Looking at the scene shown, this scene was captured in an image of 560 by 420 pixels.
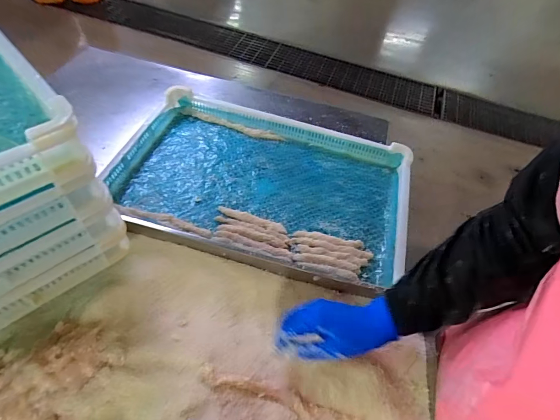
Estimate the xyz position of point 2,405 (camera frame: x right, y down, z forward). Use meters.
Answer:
(-0.330, 0.233, 0.388)

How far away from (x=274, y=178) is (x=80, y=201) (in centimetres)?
40.4

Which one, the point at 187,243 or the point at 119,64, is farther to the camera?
the point at 119,64

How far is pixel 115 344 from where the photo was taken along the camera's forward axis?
455 mm

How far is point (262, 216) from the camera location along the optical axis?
2.156 ft

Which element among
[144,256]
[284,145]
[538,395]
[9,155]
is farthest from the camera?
[284,145]

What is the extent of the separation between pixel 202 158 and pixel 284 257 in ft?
1.003

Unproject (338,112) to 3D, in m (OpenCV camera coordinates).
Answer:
(0.162, -0.272, 0.930)

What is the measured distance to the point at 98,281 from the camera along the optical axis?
0.523 m

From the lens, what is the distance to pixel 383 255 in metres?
0.627

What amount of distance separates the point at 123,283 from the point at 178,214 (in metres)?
0.170

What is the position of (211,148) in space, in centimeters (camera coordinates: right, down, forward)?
(-15.8, -14.3, 76.6)

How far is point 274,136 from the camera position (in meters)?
0.801

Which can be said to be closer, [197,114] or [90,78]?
[197,114]

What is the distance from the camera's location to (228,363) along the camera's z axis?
1.547 feet

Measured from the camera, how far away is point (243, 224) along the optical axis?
62.9 centimetres

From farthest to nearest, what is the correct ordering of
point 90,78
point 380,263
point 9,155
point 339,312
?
point 90,78 → point 380,263 → point 339,312 → point 9,155

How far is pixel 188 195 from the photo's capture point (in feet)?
2.217

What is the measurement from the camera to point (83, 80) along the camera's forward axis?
2.975 feet

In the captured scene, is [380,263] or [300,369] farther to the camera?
[380,263]

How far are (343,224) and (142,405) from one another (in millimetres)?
454

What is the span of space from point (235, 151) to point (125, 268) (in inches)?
14.04

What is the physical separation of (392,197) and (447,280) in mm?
360
